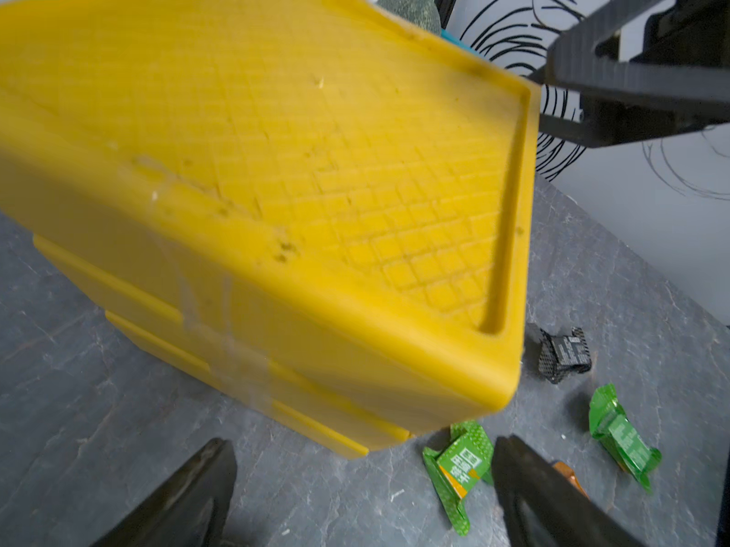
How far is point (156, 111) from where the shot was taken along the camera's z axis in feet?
0.325

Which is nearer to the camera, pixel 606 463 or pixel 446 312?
pixel 446 312

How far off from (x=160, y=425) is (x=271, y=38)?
267 millimetres

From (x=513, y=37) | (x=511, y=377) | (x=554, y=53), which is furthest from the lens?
(x=513, y=37)

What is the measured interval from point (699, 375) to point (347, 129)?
1.853 feet

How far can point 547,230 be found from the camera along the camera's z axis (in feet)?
1.596

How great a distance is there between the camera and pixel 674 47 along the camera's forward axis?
0.533 ft

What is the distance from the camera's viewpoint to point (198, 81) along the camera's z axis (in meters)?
0.113

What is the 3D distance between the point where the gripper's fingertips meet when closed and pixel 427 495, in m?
0.221

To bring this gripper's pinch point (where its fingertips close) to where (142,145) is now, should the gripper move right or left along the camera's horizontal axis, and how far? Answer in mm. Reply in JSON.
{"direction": "left", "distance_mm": 65}

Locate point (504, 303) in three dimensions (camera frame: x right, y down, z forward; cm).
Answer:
(4.1, 0.8, 9.1)

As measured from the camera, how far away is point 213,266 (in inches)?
3.21

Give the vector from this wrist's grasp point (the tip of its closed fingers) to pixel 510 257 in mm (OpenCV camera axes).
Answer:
(48, -56, 5)

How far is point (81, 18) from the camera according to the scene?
116 mm

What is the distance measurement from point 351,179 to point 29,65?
10.6 centimetres

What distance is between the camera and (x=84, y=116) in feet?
0.297

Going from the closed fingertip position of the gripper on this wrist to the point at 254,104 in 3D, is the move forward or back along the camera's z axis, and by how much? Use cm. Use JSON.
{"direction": "forward", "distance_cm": 2.0}

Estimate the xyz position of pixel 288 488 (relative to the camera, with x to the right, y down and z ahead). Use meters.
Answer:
(-0.061, 0.161, 0.242)

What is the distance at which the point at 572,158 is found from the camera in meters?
0.572

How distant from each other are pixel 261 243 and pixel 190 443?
23.8 cm

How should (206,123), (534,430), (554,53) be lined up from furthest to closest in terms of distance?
(534,430), (554,53), (206,123)

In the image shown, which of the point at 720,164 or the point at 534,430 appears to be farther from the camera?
the point at 720,164

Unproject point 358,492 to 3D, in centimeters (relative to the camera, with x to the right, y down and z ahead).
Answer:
(-0.5, 17.1, 25.3)

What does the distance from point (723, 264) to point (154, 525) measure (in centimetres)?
75.1

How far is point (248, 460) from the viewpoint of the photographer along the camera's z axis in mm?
244

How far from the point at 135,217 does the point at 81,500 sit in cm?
25.0

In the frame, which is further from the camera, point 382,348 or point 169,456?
point 169,456
